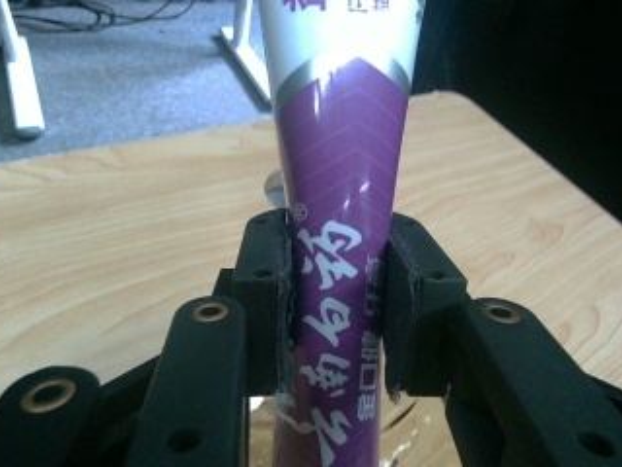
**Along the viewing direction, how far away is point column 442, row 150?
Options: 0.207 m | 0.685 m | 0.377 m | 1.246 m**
0.377 m

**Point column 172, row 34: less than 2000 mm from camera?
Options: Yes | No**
Yes

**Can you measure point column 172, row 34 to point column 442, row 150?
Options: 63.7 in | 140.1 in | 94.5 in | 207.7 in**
63.7 in

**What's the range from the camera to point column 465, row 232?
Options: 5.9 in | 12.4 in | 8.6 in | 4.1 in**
12.4 in

